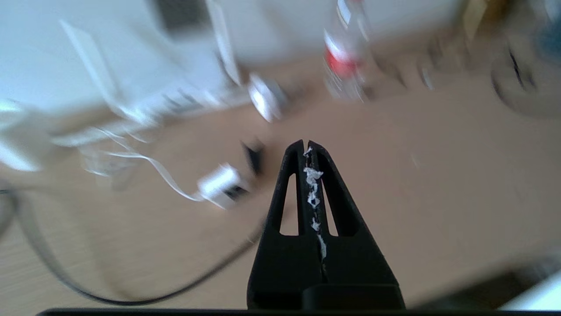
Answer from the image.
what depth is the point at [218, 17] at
58.1 cm.
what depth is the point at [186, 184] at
47.8 cm.
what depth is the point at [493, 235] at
39.2 cm.
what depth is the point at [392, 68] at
65.3 cm.
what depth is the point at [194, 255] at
40.1 cm.
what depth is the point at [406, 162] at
48.0 cm.
